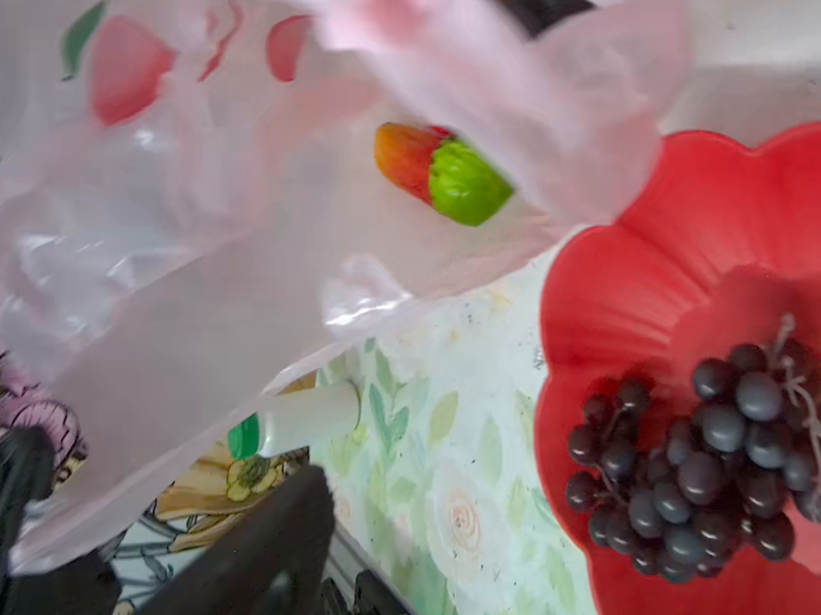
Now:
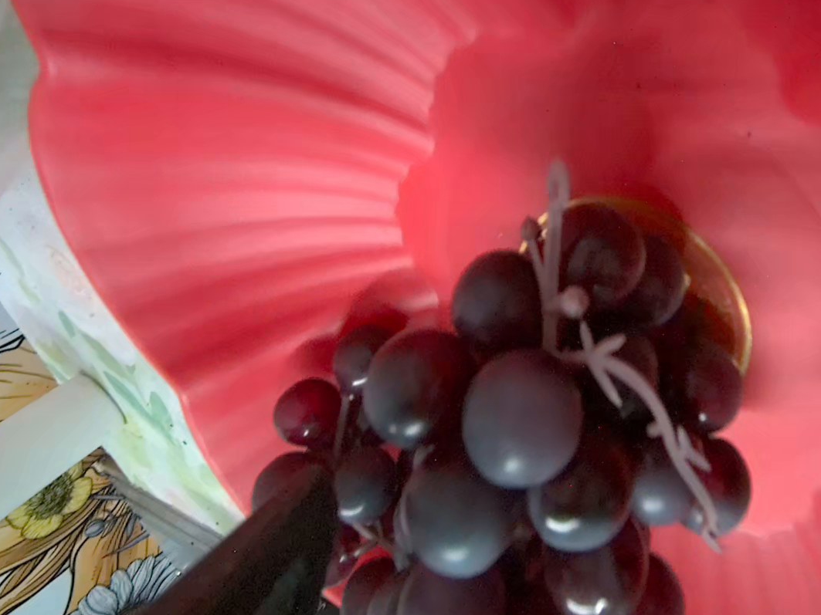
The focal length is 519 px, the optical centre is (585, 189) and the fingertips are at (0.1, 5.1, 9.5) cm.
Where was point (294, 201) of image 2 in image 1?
[636, 305]
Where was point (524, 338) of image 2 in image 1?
[762, 370]
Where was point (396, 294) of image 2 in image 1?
[651, 370]
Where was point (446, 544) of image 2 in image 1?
[718, 432]
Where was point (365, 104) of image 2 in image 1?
[690, 275]
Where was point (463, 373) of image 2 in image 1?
[735, 382]
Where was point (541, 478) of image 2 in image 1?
[766, 418]
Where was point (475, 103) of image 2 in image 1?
[742, 288]
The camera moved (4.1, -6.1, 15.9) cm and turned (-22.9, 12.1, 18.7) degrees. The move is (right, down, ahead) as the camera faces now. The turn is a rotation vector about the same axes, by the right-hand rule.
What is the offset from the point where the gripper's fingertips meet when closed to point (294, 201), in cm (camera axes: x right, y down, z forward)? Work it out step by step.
Same point in image 1: (636, 305)
Lens distortion: small
With the camera's turn undone = (636, 305) rotated by (22.9, -12.1, -18.7) degrees = (527, 93)
Disparity in x = 527 - 294 = 233 px
Pixels from centre = 527 - 585 = -58 px
Depth = (focal length · move right - pixels from centre · move ahead) / disparity = (519 · 4.1 - (-58) · 15.9) / 233 = (2127.9 - (-922.2)) / 233 = 3050.1 / 233 = 13.1 cm
Right of the camera = (x - centre x) · depth / focal length = (294 - 585) · 13.1 / 519 = -7.3 cm
Down from the camera = (y - centre y) · depth / focal length = (201 - 189) · 13.1 / 519 = 0.3 cm
Offset = (right, down, depth) - fingertips = (-7.3, 0.3, 13.1) - (0.1, 5.1, 9.5) = (-7.4, -4.8, 3.6) cm
Between the fingers? no
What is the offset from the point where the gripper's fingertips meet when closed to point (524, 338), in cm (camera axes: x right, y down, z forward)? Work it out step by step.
Same point in image 1: (762, 370)
Lens distortion: small
With the camera's turn undone = (762, 370) rotated by (22.9, -12.1, -18.7) degrees = (654, 112)
Disparity in y = 112 - 338 = -226 px
Pixels from centre = 112 - 189 = -77 px
Depth = (focal length · move down - pixels from centre · move ahead) / disparity = (519 · (-6.1) - (-77) · 15.9) / (-226) = (-3165.9 - (-1224.3)) / (-226) = -1941.6 / (-226) = 8.6 cm
Right of the camera ≈ -1.0 cm
Down from the camera ≈ 2.3 cm
Offset = (right, down, depth) - fingertips = (-1.0, 2.3, 8.6) - (0.1, 5.1, 9.5) = (-1.1, -2.8, -0.9) cm
Between the fingers? no
